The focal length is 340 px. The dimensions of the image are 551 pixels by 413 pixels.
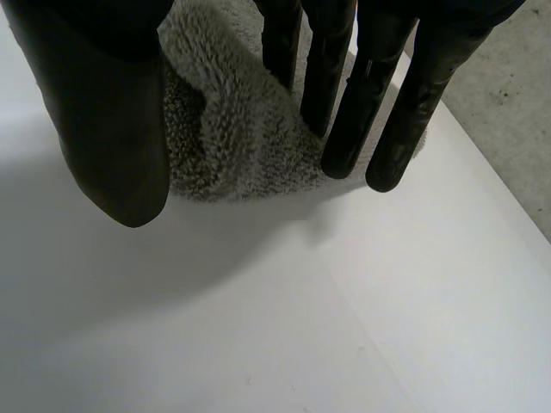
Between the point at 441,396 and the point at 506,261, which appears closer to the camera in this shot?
the point at 441,396

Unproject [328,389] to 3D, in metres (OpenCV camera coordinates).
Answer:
(0.022, 0.074, 0.134)

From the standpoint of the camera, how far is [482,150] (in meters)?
0.579

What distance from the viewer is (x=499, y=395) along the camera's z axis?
20.8cm

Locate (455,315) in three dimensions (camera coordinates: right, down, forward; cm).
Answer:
(12.1, 7.4, 22.3)

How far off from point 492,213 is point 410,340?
0.317m

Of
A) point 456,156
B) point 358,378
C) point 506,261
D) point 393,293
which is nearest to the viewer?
point 358,378

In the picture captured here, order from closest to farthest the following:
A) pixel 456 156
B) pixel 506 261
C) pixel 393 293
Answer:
1. pixel 393 293
2. pixel 506 261
3. pixel 456 156

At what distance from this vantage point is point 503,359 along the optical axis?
23.5 cm

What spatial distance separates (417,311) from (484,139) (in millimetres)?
499

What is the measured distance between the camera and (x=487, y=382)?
0.207m

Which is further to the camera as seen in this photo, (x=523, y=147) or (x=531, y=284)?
(x=523, y=147)

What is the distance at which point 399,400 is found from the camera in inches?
6.06

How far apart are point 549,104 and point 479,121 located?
3.70 inches

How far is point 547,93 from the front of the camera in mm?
511

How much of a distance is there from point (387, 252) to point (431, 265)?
0.050m

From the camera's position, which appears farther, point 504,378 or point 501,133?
point 501,133

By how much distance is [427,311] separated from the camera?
206 mm

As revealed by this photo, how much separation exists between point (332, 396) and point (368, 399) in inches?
0.81

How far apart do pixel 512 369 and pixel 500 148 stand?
0.445m

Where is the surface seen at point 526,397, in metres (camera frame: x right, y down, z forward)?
(0.172, 0.132, 0.228)

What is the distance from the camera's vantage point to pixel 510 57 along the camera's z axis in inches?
20.76

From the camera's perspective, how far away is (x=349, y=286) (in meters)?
0.173
